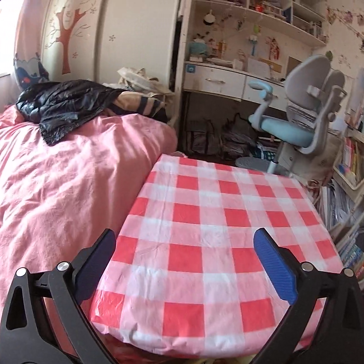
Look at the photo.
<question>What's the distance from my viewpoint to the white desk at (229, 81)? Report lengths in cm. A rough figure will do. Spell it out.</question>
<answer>one hundred centimetres</answer>
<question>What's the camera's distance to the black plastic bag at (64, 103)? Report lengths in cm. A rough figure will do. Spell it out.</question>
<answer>fifty-seven centimetres</answer>
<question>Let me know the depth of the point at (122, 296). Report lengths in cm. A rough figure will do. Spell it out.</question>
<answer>twenty centimetres</answer>
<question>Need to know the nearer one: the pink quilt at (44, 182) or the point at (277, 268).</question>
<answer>the point at (277, 268)</answer>
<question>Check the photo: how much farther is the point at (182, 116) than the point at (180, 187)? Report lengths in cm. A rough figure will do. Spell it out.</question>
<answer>eighty-seven centimetres</answer>
